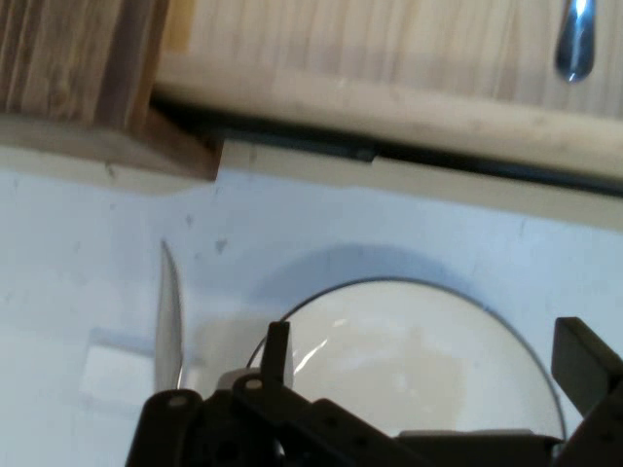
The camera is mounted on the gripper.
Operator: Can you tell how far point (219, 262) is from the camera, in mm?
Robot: 380 mm
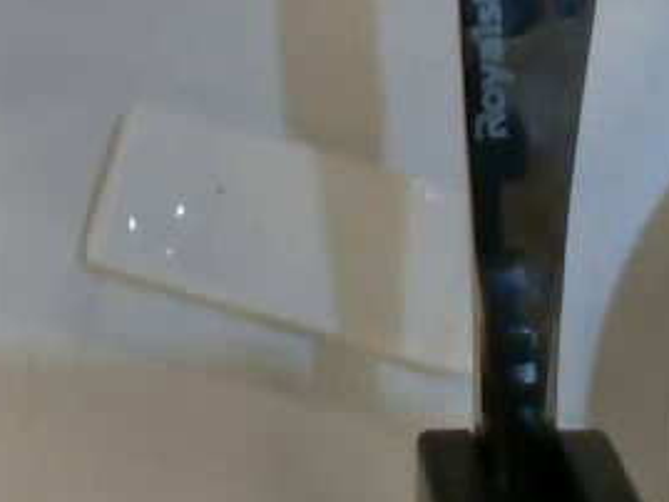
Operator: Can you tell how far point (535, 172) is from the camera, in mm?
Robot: 178 mm
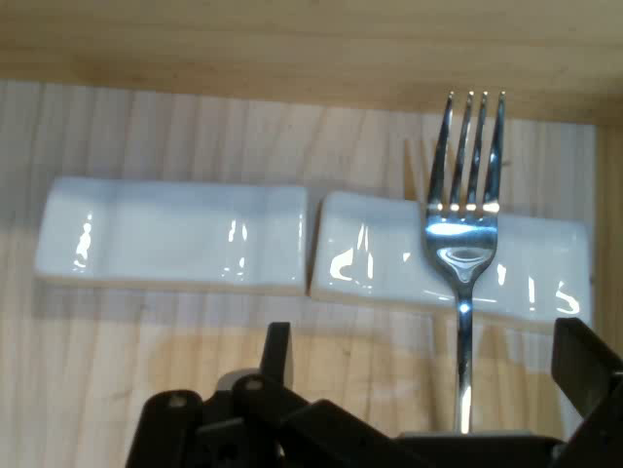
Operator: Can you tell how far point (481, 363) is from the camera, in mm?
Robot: 237 mm
